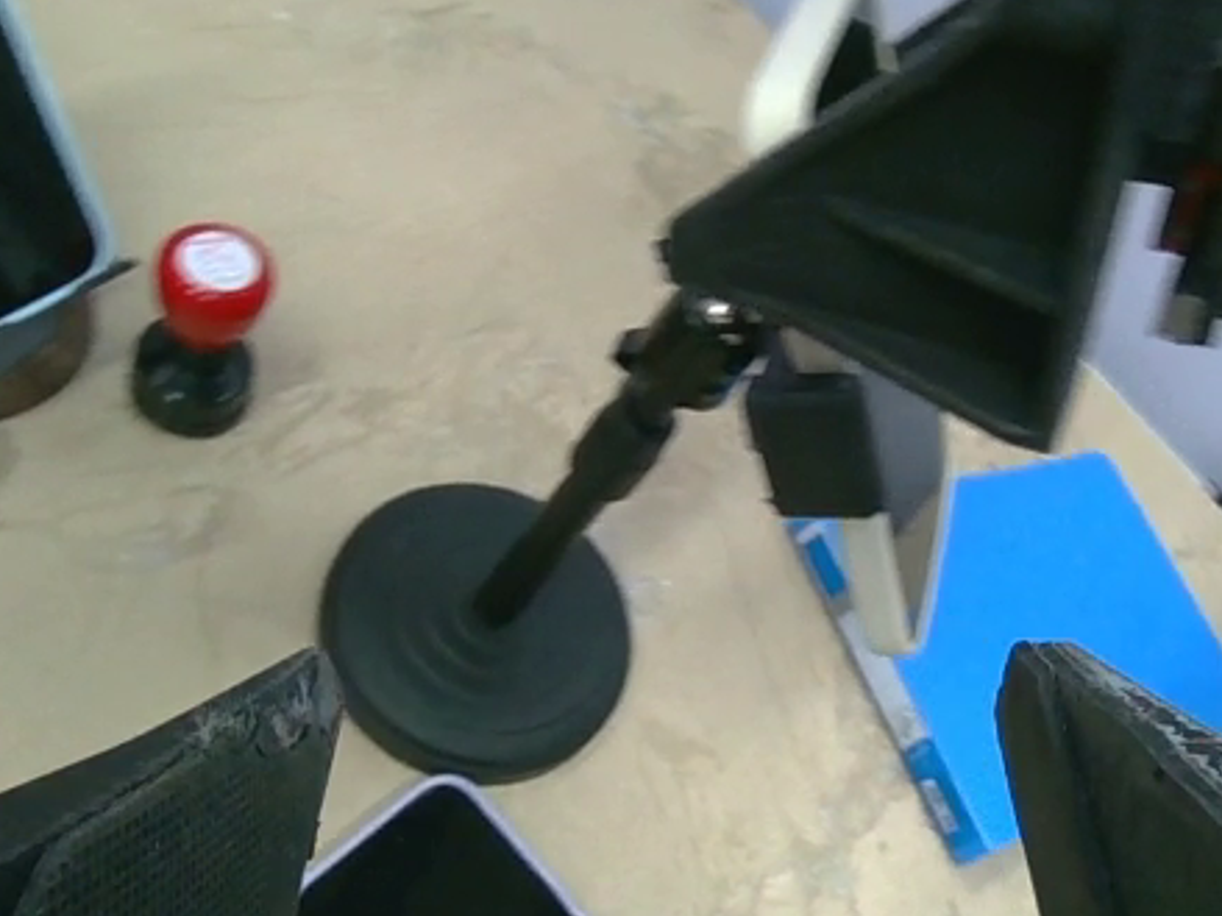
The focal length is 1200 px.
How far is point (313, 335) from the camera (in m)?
0.47
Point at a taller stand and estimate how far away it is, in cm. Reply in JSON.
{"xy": [471, 599], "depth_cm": 42.2}
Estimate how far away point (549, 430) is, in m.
0.49
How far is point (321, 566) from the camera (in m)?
0.42
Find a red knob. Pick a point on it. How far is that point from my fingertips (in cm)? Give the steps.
Where the fingertips would meet: pixel (692, 674), depth ~ 14.8 cm
Red knob: pixel (218, 277), depth ~ 37.0 cm
Forward = object depth - fingertip depth = 37.0 - 14.8 = 22.2 cm
Right of the fingertips ~ -15.9 cm
Down from the fingertips ~ -8.5 cm
Straight-line distance = sqrt(forward**2 + right**2 + down**2) = sqrt(22.2**2 + (-15.9)**2 + (-8.5)**2) = 28.6 cm
